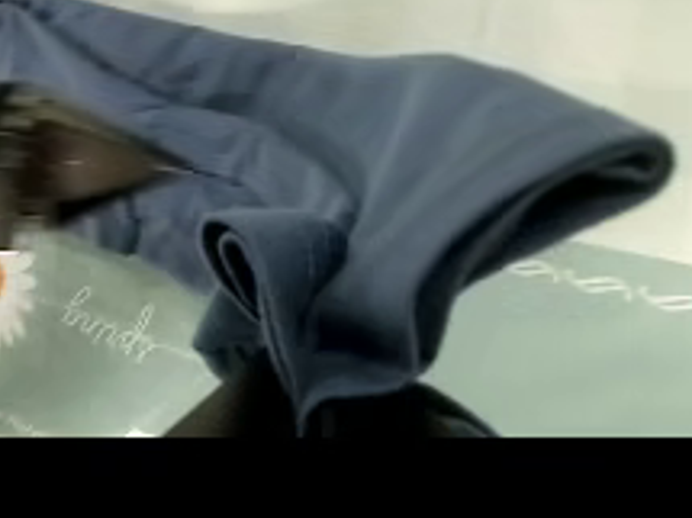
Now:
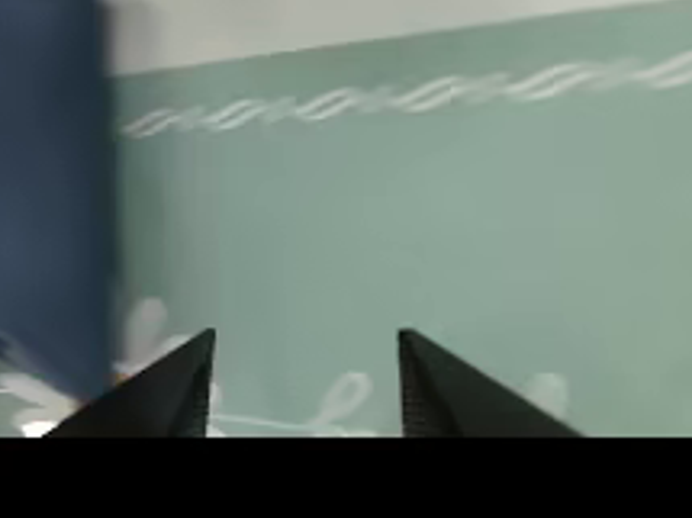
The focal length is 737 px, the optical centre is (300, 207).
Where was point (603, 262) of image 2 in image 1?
[672, 404]
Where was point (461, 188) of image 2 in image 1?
[592, 328]
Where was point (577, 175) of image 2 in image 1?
[670, 345]
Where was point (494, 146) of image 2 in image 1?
[621, 310]
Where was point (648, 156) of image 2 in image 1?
out of view
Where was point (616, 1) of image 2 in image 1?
out of view
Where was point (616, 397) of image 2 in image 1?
out of view
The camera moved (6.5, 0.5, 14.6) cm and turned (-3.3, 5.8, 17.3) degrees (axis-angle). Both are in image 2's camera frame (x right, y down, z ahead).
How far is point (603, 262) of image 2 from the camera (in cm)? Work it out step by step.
Match in image 1: (672, 404)
Lens distortion: small
With the camera's turn undone = (672, 404) rotated by (3.3, -5.8, -17.3) degrees = (613, 250)
Shift in y = 250 - 262 = -12 px
Pixels from centre = 250 - 207 = 43 px
Depth = (focal length * move down - pixels from centre * move ahead) / shift = (737 * 0.5 - 43 * 14.6) / (-12) = (368.5 - 627.8) / (-12) = -259.3 / (-12) = 21.6 cm
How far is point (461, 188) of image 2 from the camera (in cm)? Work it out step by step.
Match in image 1: (592, 328)
Lens distortion: small
With the camera's turn undone = (592, 328) rotated by (3.3, -5.8, -17.3) degrees = (524, 204)
Shift in x = 524 - 461 = 63 px
Pixels from centre = 524 - 300 = 224 px
Depth = (focal length * move right - pixels from centre * move ahead) / shift = (737 * 6.5 - 224 * 14.6) / 63 = (4790.5 - 3270.4) / 63 = 1520.1 / 63 = 24.1 cm
